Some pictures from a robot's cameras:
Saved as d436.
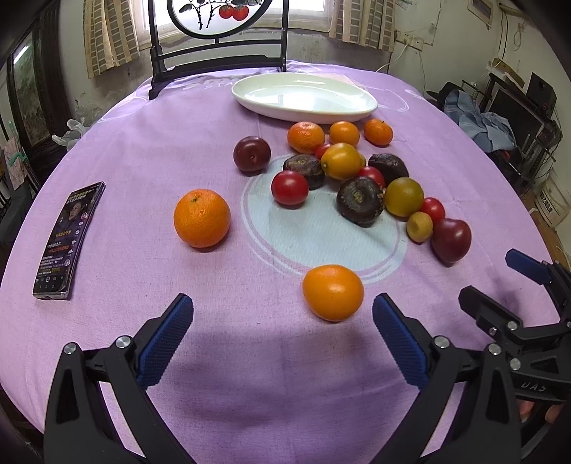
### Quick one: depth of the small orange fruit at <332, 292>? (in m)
0.124 meters.

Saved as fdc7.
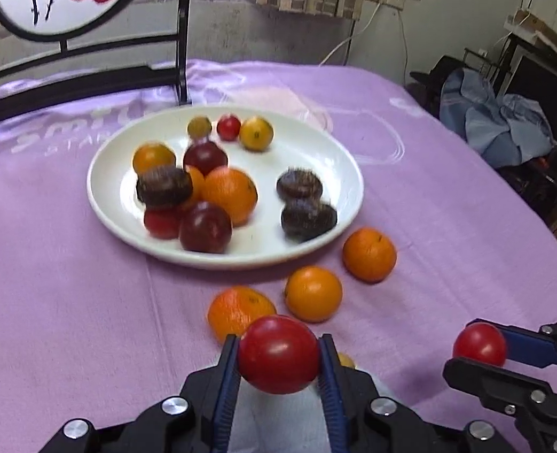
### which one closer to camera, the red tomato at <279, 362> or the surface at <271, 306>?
The red tomato at <279, 362>.

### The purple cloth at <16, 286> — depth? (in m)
0.197 meters.

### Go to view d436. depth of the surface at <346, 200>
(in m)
0.182 meters.

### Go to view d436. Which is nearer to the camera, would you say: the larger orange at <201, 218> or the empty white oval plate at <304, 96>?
The larger orange.

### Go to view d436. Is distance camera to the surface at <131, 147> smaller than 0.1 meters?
No.

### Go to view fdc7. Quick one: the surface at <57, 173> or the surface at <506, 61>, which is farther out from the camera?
The surface at <506, 61>.

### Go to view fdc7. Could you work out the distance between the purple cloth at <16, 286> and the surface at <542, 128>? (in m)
1.448 meters.

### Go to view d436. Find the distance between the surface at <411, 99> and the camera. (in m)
0.421 meters.

